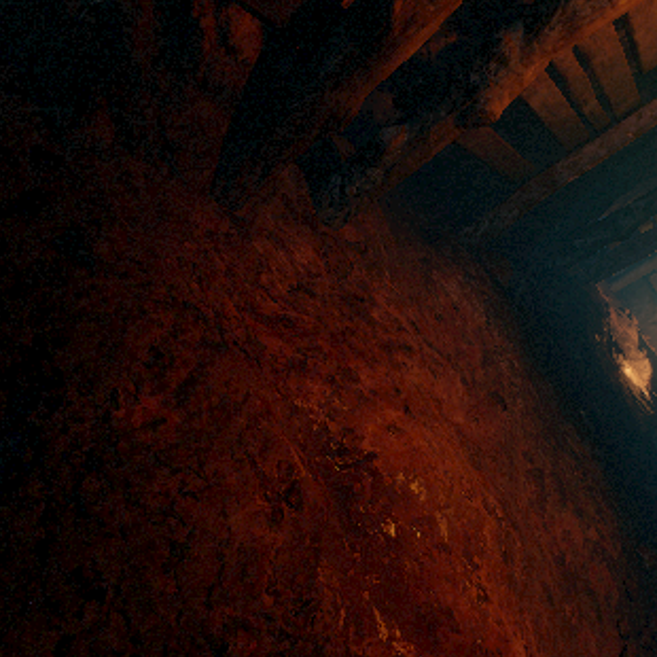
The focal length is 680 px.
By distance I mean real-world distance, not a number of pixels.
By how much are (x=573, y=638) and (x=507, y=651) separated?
1531 mm

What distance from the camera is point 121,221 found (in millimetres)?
2915

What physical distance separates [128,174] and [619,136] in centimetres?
480

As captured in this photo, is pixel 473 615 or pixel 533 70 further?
pixel 533 70

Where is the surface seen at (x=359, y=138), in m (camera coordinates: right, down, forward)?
(0.27, -1.58, 6.06)

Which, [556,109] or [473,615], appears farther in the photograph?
[556,109]

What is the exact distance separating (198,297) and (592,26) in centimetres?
264

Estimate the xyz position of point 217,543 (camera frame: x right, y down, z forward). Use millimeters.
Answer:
(-384, 748, 2272)

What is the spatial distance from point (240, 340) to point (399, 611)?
1418mm

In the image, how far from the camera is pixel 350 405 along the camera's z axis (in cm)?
353

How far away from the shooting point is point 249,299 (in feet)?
11.6

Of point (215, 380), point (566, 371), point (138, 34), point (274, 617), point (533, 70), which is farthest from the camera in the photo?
point (566, 371)

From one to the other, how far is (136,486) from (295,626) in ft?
2.48

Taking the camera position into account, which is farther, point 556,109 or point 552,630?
point 556,109

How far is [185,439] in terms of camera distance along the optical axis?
237 cm

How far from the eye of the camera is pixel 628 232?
9.47m

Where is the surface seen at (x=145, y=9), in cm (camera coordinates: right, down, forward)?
(-75, -129, 300)

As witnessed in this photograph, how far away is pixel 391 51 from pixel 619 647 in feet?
14.8

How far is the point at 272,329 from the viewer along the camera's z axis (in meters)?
3.52

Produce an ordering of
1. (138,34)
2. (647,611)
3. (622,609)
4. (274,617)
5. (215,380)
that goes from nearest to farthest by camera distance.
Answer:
(274,617)
(215,380)
(138,34)
(622,609)
(647,611)

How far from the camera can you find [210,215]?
366 cm

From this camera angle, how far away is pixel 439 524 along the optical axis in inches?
135

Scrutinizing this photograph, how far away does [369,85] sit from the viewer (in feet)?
11.4
